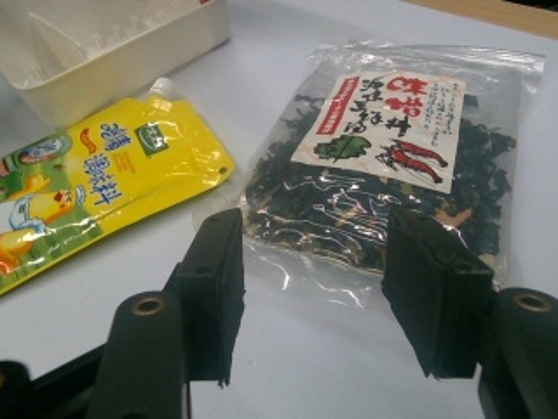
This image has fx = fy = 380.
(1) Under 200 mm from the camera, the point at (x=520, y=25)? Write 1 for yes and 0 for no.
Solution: 0
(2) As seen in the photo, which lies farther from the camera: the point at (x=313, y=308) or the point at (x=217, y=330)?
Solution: the point at (x=313, y=308)
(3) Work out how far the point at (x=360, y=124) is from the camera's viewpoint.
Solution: approx. 262 mm
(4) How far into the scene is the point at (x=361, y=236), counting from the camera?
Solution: approx. 210 mm
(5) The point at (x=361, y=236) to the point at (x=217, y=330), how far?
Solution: approx. 149 mm
